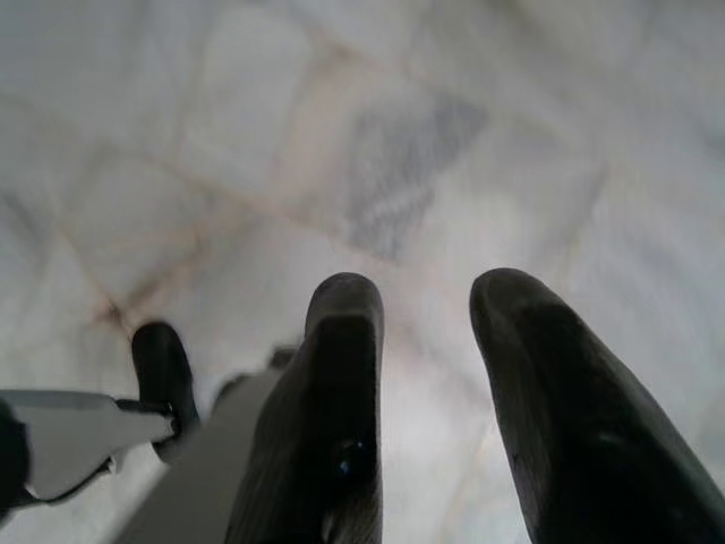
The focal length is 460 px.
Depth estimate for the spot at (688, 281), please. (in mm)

642 millimeters

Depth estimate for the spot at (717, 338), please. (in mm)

644 millimeters

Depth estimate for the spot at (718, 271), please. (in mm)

642 millimeters

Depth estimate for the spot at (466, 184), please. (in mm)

642 millimeters

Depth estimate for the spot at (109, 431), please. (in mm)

456 millimeters

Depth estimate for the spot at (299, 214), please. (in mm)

652 millimeters

